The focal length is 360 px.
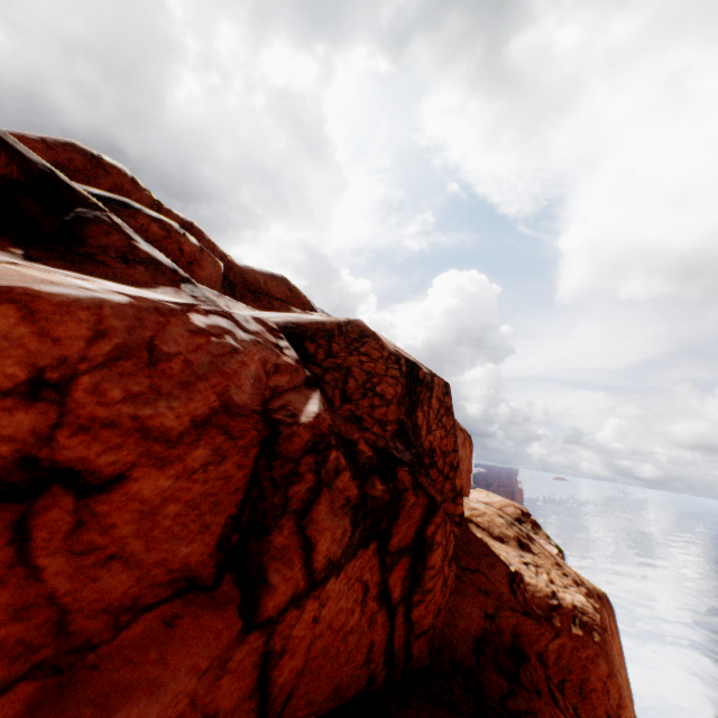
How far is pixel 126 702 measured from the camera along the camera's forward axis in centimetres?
387

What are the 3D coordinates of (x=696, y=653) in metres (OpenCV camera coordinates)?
(40.23, 35.15, 42.84)

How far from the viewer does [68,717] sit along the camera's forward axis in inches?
144

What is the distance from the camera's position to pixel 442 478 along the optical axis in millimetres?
11500

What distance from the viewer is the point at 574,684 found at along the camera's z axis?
10.2 m

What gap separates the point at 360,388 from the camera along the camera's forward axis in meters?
8.54

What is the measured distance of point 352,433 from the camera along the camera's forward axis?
24.7ft

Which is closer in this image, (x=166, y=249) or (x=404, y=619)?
(x=404, y=619)

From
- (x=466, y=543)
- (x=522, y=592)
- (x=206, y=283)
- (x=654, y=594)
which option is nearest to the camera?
(x=522, y=592)

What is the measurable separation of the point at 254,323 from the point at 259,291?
1758cm

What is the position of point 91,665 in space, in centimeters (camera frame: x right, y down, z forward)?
(-293, 336, 393)

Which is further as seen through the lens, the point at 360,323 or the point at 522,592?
the point at 522,592

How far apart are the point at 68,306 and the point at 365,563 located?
611 centimetres

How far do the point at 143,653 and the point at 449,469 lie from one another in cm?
937

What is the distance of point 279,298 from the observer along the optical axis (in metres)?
25.2

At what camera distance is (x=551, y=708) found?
958 centimetres

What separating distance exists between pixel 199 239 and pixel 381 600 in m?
20.7

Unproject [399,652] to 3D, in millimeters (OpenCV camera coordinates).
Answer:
(874, 6260, 7660)

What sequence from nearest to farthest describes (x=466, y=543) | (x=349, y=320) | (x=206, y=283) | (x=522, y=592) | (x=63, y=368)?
(x=63, y=368) → (x=349, y=320) → (x=522, y=592) → (x=466, y=543) → (x=206, y=283)

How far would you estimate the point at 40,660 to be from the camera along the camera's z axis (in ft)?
12.2

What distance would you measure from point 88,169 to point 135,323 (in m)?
17.9

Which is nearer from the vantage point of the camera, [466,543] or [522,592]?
[522,592]

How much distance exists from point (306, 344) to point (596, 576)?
84.5 meters
